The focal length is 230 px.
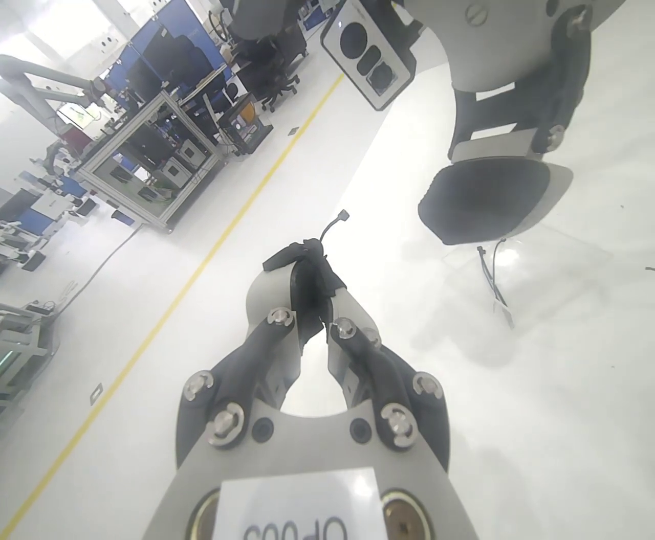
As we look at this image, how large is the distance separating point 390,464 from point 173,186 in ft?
10.98

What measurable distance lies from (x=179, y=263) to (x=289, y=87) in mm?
2701

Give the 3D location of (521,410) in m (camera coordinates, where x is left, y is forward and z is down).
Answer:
(-0.183, 0.203, 0.126)

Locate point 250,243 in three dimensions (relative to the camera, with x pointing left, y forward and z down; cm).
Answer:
(51.7, 183.0, -20.4)

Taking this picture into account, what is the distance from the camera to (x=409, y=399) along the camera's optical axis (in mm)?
71

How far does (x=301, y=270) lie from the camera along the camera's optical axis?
0.12m

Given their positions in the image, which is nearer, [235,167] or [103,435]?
[103,435]

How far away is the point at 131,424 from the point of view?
1455 millimetres

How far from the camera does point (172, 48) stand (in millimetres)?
2451

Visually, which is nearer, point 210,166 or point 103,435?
point 103,435

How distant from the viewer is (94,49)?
387.7cm

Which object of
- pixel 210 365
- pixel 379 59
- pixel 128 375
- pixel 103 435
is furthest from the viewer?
pixel 128 375

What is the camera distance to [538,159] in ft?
0.32

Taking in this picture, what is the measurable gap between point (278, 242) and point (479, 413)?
1.53 meters

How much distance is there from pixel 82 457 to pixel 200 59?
397.8 cm

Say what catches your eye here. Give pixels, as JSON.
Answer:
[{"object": "thin black zip tie", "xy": [343, 216]}]

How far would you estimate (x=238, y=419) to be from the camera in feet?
0.20

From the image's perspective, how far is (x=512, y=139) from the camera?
0.336ft
